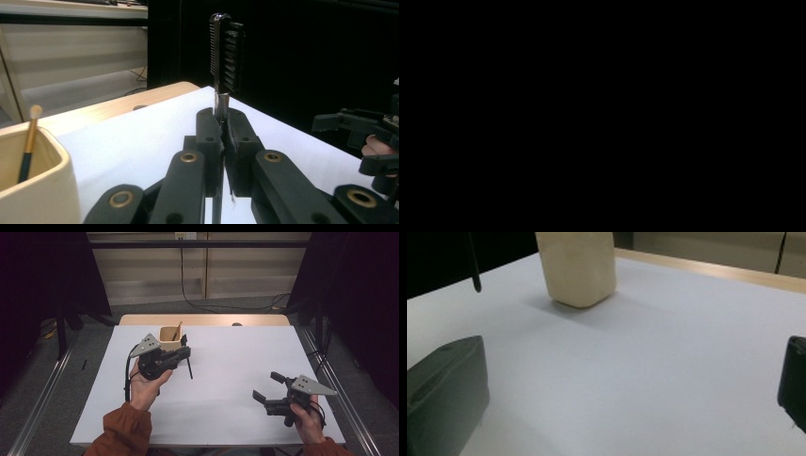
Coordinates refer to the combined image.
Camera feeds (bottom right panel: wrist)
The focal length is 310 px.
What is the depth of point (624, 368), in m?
0.307
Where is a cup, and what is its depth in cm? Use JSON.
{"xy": [579, 260], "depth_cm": 38.6}
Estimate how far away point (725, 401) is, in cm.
25.5
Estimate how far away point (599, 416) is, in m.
0.256
